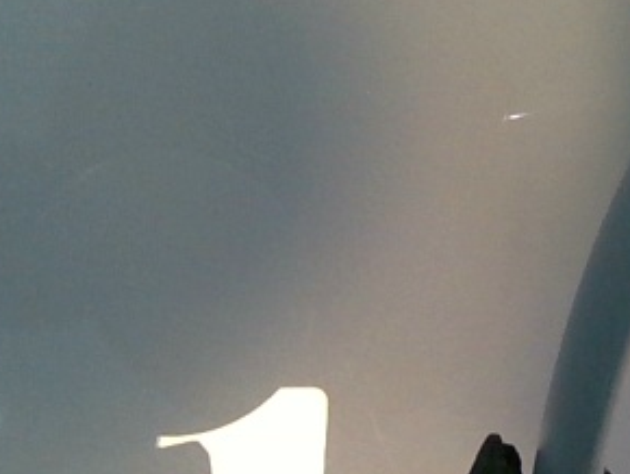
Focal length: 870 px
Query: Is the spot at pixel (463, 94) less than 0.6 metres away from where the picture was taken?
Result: yes
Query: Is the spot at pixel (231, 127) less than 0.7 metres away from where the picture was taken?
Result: yes
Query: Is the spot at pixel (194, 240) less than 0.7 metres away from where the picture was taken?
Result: yes
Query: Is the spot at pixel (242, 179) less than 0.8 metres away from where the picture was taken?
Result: yes
